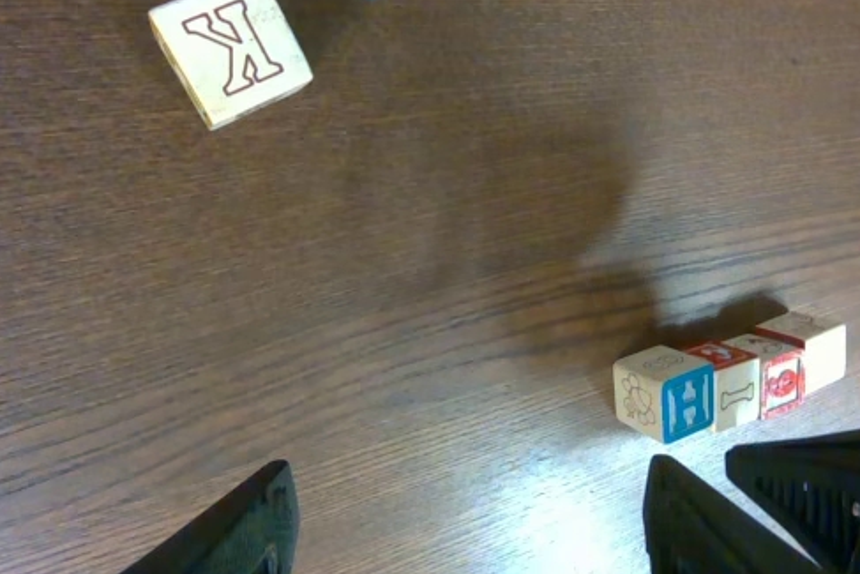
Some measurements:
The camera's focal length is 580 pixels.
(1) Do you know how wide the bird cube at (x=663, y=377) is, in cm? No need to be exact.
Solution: 4 cm
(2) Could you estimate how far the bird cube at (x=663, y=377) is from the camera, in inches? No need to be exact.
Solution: 10 in
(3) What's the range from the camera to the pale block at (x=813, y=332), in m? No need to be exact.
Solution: 0.28 m
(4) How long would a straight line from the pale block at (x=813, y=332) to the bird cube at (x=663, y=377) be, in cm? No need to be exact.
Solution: 10 cm
